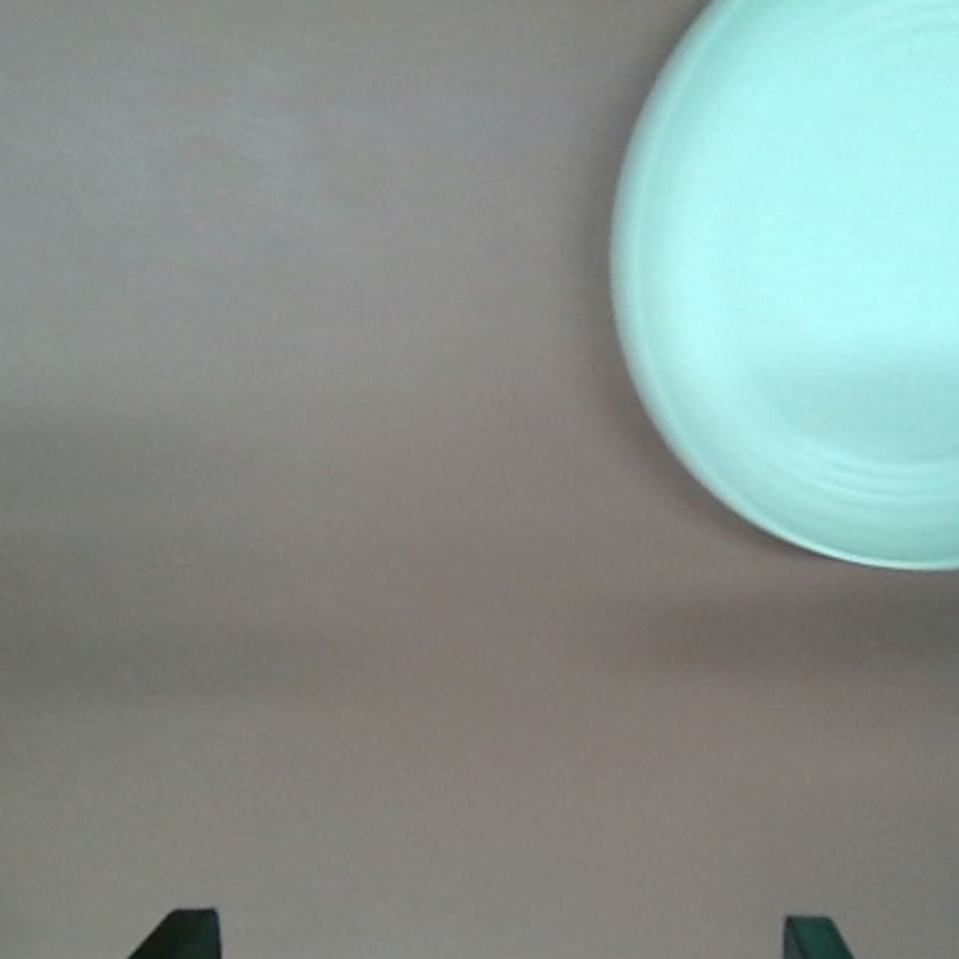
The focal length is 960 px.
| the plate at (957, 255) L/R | right |
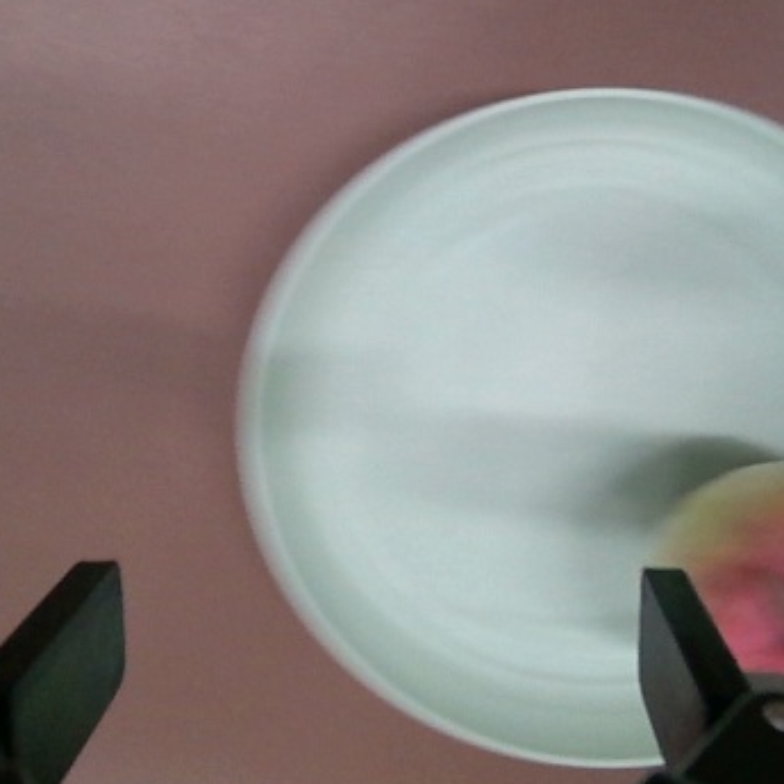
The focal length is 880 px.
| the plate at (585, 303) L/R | right |
